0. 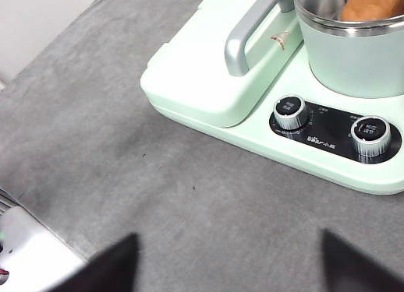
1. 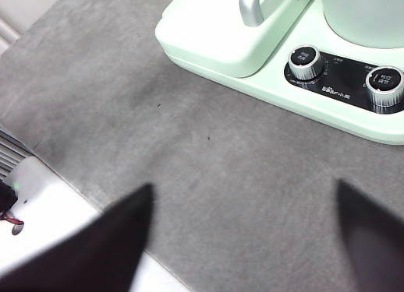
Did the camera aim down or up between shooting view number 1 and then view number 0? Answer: Up.
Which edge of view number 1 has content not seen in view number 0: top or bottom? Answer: Bottom.
